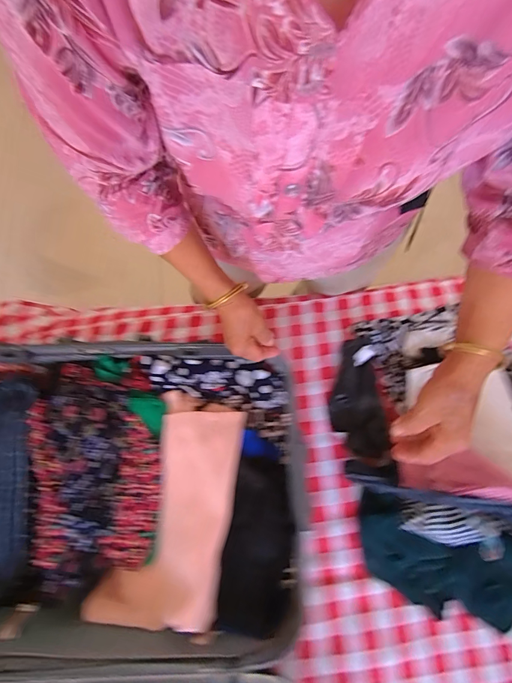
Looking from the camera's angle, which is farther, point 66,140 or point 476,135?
point 66,140

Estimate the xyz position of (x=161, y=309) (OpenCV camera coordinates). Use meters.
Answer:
(-0.199, -0.066, 0.716)

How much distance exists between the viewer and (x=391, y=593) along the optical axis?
0.556 metres

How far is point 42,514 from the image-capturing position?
0.502 meters

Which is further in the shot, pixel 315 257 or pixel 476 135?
pixel 315 257

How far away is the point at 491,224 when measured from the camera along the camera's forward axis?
31.2cm

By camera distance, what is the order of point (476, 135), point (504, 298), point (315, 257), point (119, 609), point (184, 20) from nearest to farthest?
point (184, 20) < point (476, 135) < point (504, 298) < point (315, 257) < point (119, 609)

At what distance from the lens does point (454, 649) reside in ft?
1.771

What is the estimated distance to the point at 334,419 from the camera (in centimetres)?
62.9

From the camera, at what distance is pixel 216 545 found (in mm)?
483

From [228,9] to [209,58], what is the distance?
0.94 inches

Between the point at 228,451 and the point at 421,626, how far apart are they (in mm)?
427

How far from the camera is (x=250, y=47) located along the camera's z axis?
0.176 m

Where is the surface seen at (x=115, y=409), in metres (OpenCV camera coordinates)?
(-0.223, 0.108, 0.538)

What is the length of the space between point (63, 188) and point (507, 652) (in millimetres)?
2007

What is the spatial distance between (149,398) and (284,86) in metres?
0.478

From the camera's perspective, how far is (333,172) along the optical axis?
23.6 cm

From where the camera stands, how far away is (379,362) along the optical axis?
0.661 metres

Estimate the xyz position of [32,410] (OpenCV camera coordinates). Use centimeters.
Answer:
(-34.2, 10.6, 51.9)

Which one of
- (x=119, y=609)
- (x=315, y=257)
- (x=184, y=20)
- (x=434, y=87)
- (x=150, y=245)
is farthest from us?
(x=119, y=609)

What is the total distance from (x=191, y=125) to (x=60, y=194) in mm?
1629

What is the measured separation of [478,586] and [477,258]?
0.510 meters

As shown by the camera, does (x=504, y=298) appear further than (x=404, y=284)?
No
